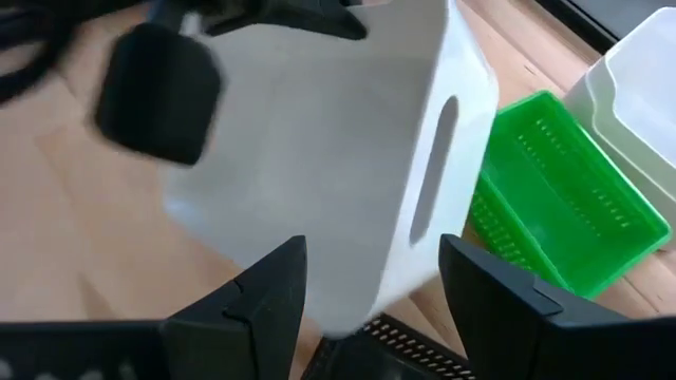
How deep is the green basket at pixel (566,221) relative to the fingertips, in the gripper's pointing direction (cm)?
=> 20.0 centimeters
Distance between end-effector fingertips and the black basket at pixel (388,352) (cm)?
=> 19.1 centimeters
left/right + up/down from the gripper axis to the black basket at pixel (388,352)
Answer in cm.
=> right 2.5 centimeters and down 15.5 centimeters
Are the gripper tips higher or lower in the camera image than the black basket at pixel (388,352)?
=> higher
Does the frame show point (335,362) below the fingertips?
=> yes
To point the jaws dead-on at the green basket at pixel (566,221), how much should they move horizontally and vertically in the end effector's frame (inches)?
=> right 8.1 inches and down 3.4 inches
